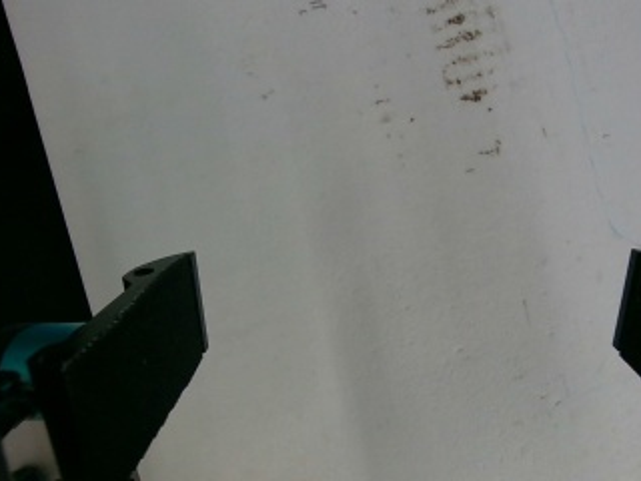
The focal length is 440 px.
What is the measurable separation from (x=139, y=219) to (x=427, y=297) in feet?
0.55

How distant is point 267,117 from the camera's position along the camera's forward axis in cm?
24.6

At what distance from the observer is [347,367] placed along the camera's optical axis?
24.7 centimetres

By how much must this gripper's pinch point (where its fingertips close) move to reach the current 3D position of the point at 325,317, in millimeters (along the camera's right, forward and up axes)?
(-16, 136, -37)

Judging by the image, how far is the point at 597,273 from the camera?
0.808ft

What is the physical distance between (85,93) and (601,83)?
0.29 meters

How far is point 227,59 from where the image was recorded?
0.25 m

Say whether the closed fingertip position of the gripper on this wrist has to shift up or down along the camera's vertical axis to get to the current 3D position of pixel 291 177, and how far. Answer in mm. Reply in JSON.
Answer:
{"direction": "up", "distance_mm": 42}

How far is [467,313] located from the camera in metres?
0.25

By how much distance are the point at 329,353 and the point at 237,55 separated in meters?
0.17

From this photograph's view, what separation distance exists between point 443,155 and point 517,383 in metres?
0.14

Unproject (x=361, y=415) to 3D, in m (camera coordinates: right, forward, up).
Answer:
(0.024, 0.247, -0.100)

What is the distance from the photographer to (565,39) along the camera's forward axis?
244mm

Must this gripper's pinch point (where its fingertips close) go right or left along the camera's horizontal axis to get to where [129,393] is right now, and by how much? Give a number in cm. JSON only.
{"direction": "left", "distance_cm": 5.1}

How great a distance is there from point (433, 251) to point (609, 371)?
13.2 cm

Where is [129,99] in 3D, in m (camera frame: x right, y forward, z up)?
(-0.103, 0.247, 0.077)

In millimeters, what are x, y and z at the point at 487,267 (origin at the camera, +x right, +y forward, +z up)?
(98, 247, -16)

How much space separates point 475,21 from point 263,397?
0.25m

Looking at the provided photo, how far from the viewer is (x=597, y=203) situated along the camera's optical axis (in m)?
0.25

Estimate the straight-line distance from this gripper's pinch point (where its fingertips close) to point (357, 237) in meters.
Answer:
0.14

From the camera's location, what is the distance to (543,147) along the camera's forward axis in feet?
0.81

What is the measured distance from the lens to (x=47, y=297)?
0.872 feet
